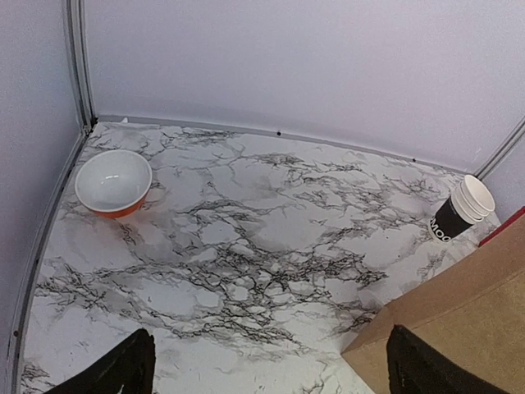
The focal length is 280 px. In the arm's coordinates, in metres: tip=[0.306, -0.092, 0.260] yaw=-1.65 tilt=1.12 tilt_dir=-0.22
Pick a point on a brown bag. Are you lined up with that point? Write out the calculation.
Brown bag: pixel (467, 312)
Going straight down, the gripper lands at: (215, 373)
Error right in the image: about 0.171 m
Error up in the image: about 0.018 m
Image right, in the arm's axes = (cos(yaw), sin(yaw)) = (cos(-1.65), sin(-1.65)) = (-0.079, -0.997)
Image up, in the arm's axes = (-sin(yaw), cos(yaw)) = (0.997, -0.079)
Move = error right * image right + error up * image up = 0.171 * (-0.079, -0.997) + 0.018 * (0.997, -0.079) = (0.004, -0.172) m
Target = tip + move = (0.306, -0.092) + (0.004, -0.172) = (0.310, -0.264) m
Distance to move = sqrt(0.004^2 + (-0.172)^2) = 0.172 m
Lined up (within 0.02 m)? 0.172 >= 0.02, so no
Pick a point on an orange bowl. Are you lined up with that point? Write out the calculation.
Orange bowl: pixel (113, 180)
Going straight down, the gripper lands at: (215, 373)
Error right in the image: about -0.187 m
Error up in the image: about 0.253 m
Image right, in the arm's axes = (cos(yaw), sin(yaw)) = (cos(-1.65), sin(-1.65)) = (-0.079, -0.997)
Image up, in the arm's axes = (-sin(yaw), cos(yaw)) = (0.997, -0.079)
Move = error right * image right + error up * image up = -0.187 * (-0.079, -0.997) + 0.253 * (0.997, -0.079) = (0.267, 0.166) m
Target = tip + move = (0.306, -0.092) + (0.267, 0.166) = (0.573, 0.074) m
Distance to move = sqrt(0.267^2 + 0.166^2) = 0.314 m
Lined up (within 0.02 m)? 0.314 >= 0.02, so no
